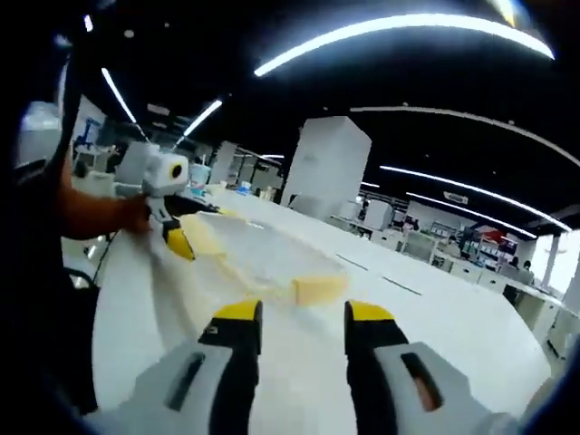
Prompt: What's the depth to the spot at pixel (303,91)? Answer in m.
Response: 2.769 m

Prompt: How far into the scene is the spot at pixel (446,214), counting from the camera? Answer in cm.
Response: 472.3 cm

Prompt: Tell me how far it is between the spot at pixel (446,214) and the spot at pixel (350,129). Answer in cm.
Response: 425.4 cm

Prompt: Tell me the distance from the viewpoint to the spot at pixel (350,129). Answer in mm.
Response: 3192 mm

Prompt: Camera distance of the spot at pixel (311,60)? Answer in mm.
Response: 1923 mm

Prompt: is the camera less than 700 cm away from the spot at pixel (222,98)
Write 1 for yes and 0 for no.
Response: 1

